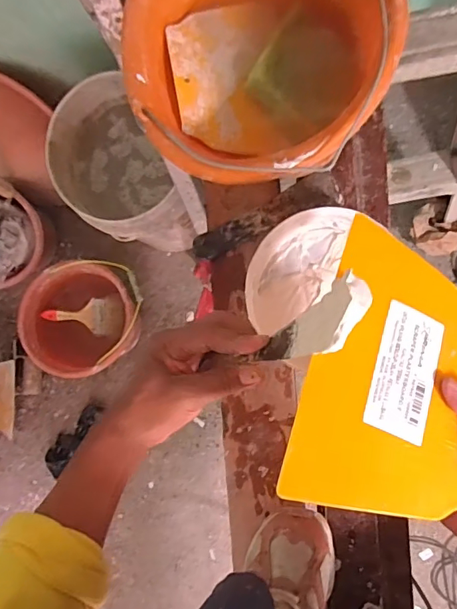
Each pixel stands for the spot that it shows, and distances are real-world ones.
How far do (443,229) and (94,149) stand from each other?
807 millimetres

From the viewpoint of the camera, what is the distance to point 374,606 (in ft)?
1.74

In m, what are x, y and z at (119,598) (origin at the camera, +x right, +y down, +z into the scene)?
(-0.309, 0.834, 1.307)

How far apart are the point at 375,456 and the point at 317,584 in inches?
10.95

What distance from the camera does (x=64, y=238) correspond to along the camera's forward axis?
1456 millimetres

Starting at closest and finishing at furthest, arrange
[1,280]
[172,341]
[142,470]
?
[172,341]
[1,280]
[142,470]

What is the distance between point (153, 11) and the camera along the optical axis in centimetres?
52.5

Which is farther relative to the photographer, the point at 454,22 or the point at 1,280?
the point at 1,280

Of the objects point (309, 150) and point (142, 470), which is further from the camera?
point (142, 470)

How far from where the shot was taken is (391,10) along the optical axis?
1.380 ft

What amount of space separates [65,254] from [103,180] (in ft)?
1.27

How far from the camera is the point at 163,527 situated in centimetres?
132.6

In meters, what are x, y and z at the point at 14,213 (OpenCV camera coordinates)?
(-0.514, -0.209, 1.283)

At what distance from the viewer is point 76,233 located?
1.47 meters

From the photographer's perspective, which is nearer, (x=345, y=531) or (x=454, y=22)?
(x=345, y=531)

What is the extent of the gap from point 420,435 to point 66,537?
272 mm

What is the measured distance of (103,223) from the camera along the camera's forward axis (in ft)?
3.63

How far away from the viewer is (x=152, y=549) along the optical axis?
1.32 meters

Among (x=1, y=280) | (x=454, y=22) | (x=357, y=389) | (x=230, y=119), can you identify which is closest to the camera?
(x=357, y=389)

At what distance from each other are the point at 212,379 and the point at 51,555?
0.18 metres

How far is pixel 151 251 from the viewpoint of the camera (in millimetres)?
1402

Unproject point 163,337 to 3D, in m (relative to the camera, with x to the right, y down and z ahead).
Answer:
(-0.052, 0.029, 0.407)

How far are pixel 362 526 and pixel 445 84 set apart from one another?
1.15m
